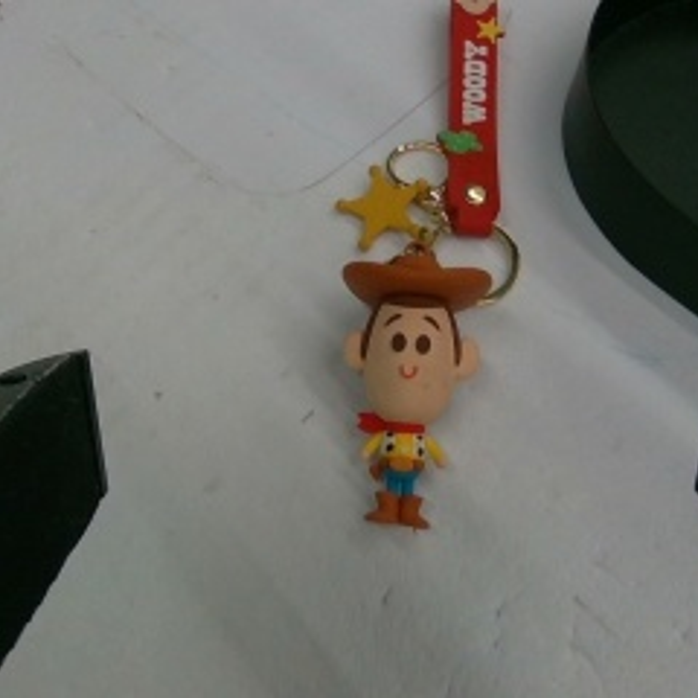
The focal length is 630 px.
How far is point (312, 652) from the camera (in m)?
0.155
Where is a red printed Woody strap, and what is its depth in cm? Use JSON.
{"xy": [469, 138], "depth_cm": 21.0}
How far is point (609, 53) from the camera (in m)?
0.229
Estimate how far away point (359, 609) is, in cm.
15.9
